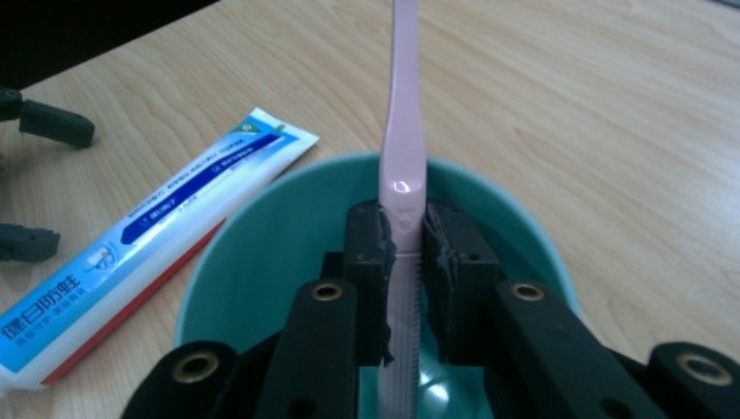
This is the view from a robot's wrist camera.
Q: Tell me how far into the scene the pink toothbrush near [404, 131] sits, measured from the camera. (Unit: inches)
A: roughly 4.2in
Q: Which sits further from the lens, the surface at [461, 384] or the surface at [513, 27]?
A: the surface at [513, 27]
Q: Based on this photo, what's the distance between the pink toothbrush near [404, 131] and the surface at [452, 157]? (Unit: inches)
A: roughly 5.2in
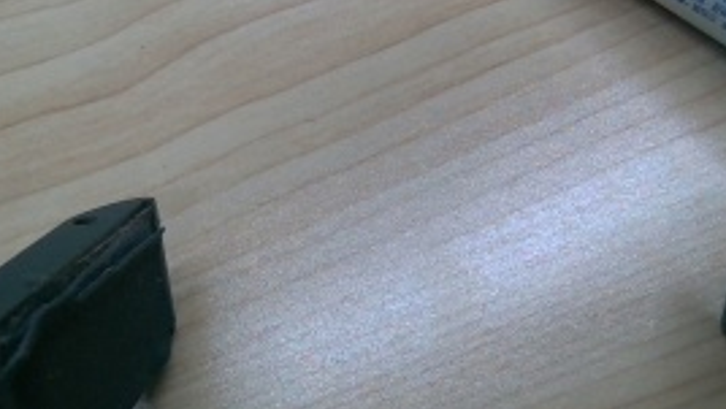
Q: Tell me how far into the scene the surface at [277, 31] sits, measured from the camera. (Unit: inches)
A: roughly 5.1in
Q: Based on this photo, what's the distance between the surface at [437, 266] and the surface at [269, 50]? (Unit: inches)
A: roughly 2.3in
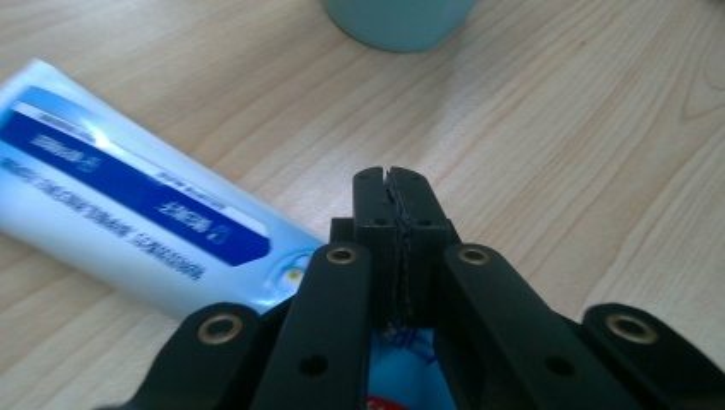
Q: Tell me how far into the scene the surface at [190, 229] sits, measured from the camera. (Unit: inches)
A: roughly 3.9in
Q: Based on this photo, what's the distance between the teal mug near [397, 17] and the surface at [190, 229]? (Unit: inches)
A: roughly 4.3in
